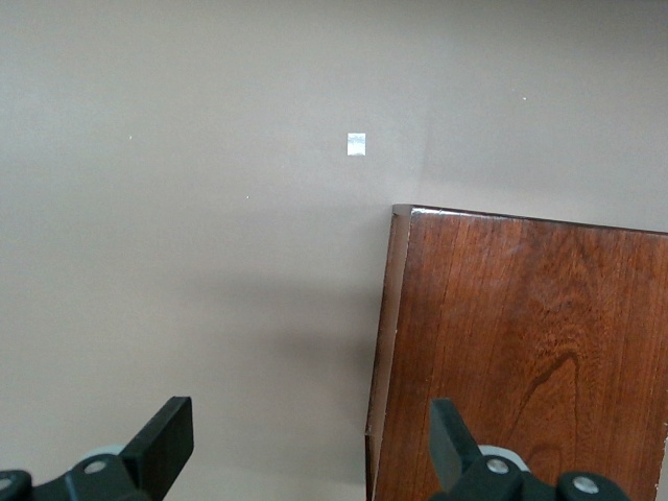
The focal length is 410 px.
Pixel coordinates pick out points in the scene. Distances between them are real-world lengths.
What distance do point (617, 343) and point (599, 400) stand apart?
0.178ft

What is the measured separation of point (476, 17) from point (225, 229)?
0.438m

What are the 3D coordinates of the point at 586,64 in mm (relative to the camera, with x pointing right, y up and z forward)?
(325, 250, 524)

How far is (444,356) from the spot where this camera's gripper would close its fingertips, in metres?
0.227

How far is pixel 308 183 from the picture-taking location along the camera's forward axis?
0.558m

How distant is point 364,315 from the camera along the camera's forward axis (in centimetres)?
57.5

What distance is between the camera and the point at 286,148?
0.554 meters

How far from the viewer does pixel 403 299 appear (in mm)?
357

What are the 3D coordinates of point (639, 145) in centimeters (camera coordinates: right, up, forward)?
(40.1, 14.5, 53.2)

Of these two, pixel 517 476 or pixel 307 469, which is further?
pixel 307 469

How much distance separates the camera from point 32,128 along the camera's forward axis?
56.6 cm

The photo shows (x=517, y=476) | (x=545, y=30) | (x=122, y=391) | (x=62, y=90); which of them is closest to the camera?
(x=517, y=476)

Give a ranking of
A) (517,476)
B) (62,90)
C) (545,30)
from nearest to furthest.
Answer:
(517,476), (545,30), (62,90)

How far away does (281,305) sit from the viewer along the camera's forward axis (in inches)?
22.81

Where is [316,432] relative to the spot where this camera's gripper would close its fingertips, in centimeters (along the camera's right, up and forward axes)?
(-2.0, -20.2, 43.5)

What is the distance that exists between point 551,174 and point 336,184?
29.1 centimetres

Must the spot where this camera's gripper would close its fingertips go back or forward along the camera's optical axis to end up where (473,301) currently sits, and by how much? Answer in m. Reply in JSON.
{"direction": "forward", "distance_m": 0.191}

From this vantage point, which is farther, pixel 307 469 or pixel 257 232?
pixel 307 469

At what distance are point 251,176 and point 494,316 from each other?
1.204 ft

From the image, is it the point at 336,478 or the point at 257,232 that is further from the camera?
the point at 336,478

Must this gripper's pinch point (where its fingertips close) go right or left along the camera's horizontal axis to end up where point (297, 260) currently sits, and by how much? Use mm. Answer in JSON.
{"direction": "left", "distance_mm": 45}

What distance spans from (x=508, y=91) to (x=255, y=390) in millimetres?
548

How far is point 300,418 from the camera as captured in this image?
598 millimetres

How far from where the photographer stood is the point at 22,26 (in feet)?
1.806

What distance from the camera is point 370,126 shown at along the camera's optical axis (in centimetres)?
54.5

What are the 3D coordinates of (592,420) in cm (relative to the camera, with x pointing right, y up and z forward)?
(23.3, -15.1, 36.6)

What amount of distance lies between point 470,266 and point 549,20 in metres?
0.391
